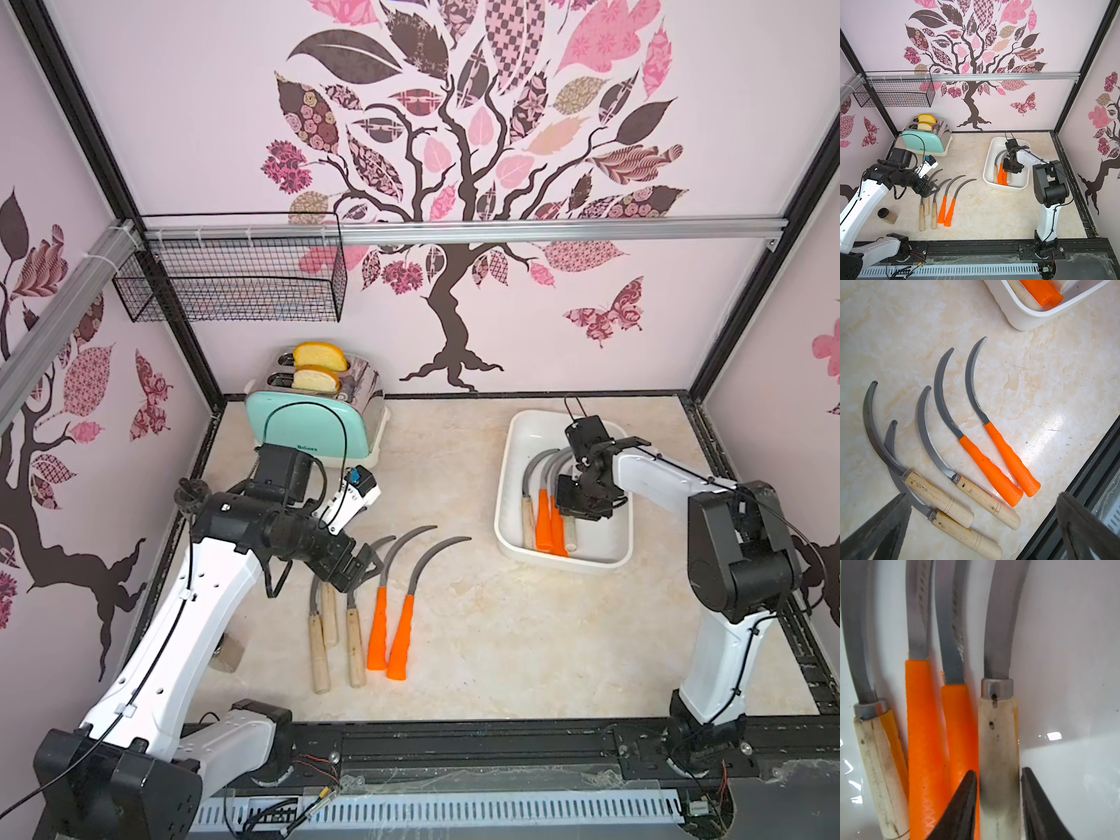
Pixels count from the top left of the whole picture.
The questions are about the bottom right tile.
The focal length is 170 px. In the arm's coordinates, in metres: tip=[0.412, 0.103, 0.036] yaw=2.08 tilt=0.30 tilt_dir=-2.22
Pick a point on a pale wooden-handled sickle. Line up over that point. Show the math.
Pale wooden-handled sickle: at (997, 736)
Going straight down, the gripper lands at: (1000, 780)
Offset right in the image ≈ -0.001 m
Offset up in the image ≈ 0.031 m
Image right, in the arm's axes = (cos(yaw), sin(yaw)) = (cos(2.08), sin(2.08)) = (-0.487, 0.873)
Image up, in the arm's axes = (-sin(yaw), cos(yaw)) = (-0.873, -0.487)
Move = offset right × image right + offset up × image up = -0.001 × (-0.487, 0.873) + 0.031 × (-0.873, -0.487) = (-0.027, -0.016) m
Goal = tip + move = (0.412, 0.103) + (-0.027, -0.016) = (0.385, 0.087) m
Distance to move = √((-0.027)² + (-0.016)²) = 0.031 m
Lined up before the move (within 0.02 m)? 0.031 ≥ 0.02, so no
